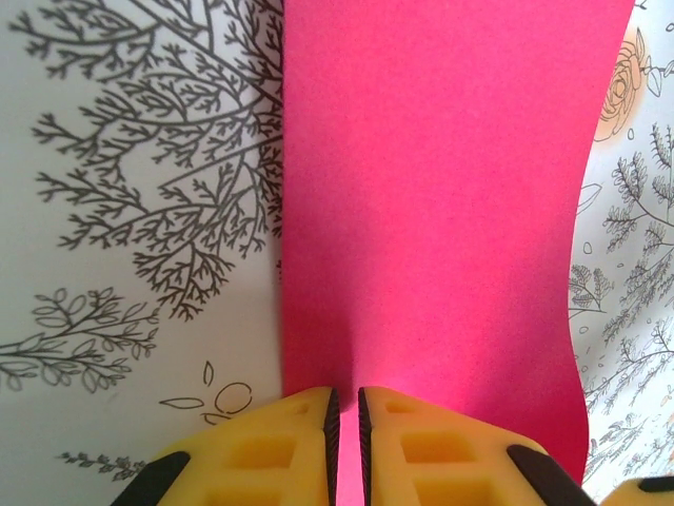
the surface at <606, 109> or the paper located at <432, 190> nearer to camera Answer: paper located at <432, 190>
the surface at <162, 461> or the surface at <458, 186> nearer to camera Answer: surface at <162, 461>
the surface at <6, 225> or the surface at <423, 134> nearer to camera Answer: surface at <6, 225>
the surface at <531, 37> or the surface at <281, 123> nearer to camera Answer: surface at <281, 123>
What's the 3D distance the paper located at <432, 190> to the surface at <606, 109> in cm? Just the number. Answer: 6.6
